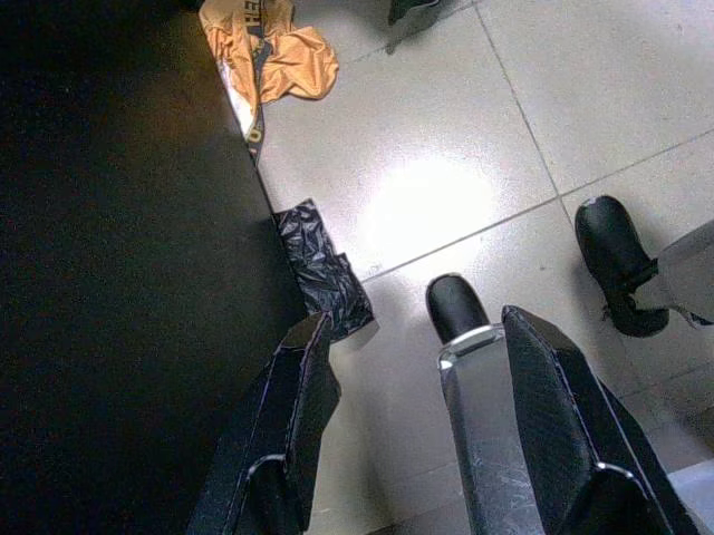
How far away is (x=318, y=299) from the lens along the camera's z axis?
65.7 centimetres

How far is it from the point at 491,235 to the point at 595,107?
225mm

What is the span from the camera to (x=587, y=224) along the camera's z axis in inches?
24.10

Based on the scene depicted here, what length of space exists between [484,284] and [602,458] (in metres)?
0.596

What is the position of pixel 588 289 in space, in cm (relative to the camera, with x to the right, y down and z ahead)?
(31.0, 3.2, 63.1)

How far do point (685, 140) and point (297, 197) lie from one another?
54.0 cm

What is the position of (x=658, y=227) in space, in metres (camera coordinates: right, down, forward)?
(0.400, -0.052, 0.620)

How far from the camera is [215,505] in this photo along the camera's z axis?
6.4cm

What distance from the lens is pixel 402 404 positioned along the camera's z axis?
0.658m

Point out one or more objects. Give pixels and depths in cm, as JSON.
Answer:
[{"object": "crumpled black bag", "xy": [325, 269], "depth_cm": 66.2}]

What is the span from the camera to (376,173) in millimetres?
671

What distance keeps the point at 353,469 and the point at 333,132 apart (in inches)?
19.51

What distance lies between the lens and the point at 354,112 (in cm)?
67.7

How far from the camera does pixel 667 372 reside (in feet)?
2.019

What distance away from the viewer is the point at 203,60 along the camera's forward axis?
608 millimetres
